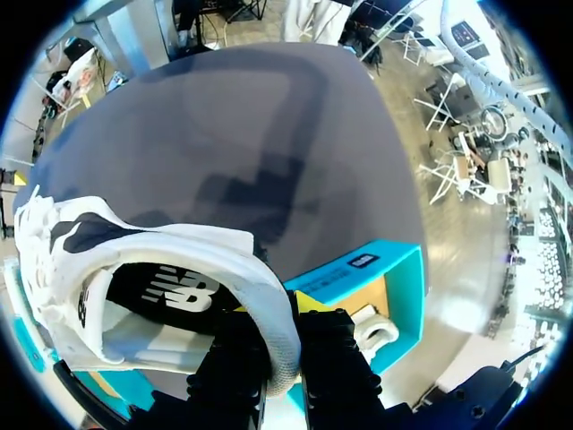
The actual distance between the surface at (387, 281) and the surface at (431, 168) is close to seventy-seven inches.
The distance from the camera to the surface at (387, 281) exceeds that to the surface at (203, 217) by four inches.
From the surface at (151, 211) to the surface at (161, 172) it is three inches.
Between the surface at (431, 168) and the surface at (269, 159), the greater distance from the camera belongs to the surface at (431, 168).
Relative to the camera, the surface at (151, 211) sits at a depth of thirteen inches.
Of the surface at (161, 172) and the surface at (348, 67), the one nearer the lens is the surface at (161, 172).
